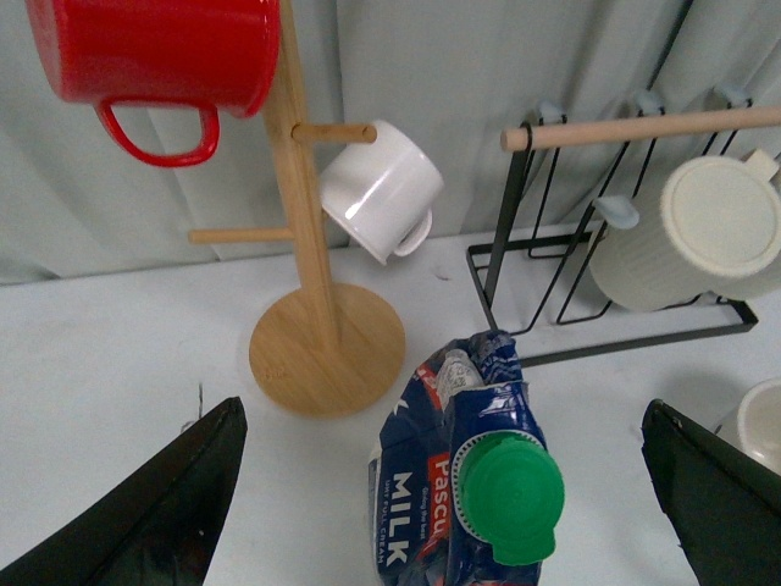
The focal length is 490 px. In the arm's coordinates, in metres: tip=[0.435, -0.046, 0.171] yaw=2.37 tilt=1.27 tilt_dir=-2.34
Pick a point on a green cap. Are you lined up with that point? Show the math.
Green cap: at (509, 498)
Where the gripper would land if it went straight down: (407, 559)
Error right in the picture ≈ 0.025 m
Error up in the picture ≈ -0.002 m
Picture right, in the arm's axes = (cos(yaw), sin(yaw)) = (cos(2.37), sin(2.37)) = (-0.717, 0.697)
Picture up, in the arm's axes = (-sin(yaw), cos(yaw)) = (-0.697, -0.717)
Move = error right × picture right + error up × picture up = 0.025 × (-0.717, 0.697) + (-0.002) × (-0.697, -0.717) = (-0.017, 0.019) m
Target = tip + move = (0.435, -0.046) + (-0.017, 0.019) = (0.418, -0.027) m
Length of the move = √((-0.017)² + 0.019²) = 0.025 m
Lined up (within 0.02 m)? 0.025 ≥ 0.02, so no
